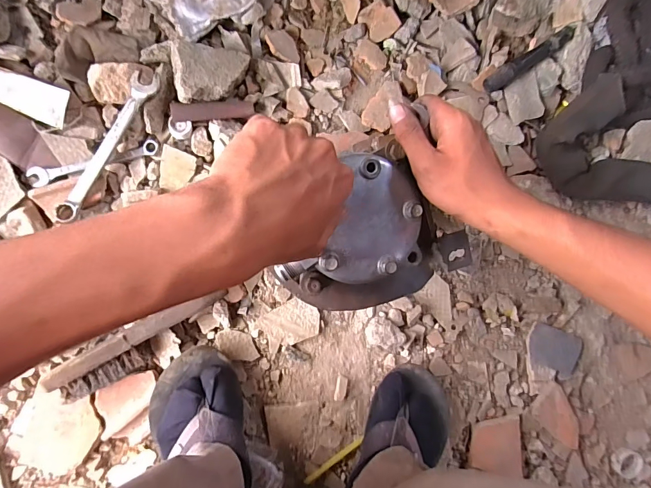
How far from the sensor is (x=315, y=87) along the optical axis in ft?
1.737

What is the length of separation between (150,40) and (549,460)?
0.803 meters

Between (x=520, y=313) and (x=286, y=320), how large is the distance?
342mm

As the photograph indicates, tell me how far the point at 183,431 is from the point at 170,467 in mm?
113

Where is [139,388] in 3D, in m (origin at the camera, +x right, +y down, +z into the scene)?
(-0.234, 0.182, 0.487)

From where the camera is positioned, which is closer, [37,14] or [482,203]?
[482,203]

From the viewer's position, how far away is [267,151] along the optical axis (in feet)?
0.729

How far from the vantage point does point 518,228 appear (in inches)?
11.39

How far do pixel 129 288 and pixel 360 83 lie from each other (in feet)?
1.543

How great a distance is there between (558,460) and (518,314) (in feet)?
0.723

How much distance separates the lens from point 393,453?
443 mm

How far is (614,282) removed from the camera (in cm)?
25.6

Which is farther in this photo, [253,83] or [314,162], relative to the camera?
[253,83]

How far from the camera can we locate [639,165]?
53.3 cm

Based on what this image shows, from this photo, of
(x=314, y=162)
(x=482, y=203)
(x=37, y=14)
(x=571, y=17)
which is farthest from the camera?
(x=571, y=17)

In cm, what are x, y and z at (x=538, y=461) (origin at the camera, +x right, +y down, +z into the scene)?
(30.9, 31.6, 56.0)

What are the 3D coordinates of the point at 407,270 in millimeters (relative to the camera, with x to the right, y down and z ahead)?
(86, 27, 402)

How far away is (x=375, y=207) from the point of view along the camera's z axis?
13.22 inches

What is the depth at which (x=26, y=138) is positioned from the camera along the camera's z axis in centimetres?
46.7

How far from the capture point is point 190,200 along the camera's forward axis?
191mm

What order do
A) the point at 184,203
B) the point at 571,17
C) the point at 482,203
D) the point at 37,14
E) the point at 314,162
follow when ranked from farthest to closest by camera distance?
the point at 571,17 > the point at 37,14 > the point at 482,203 > the point at 314,162 > the point at 184,203

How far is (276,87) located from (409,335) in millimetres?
383

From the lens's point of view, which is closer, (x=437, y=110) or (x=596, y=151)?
(x=437, y=110)
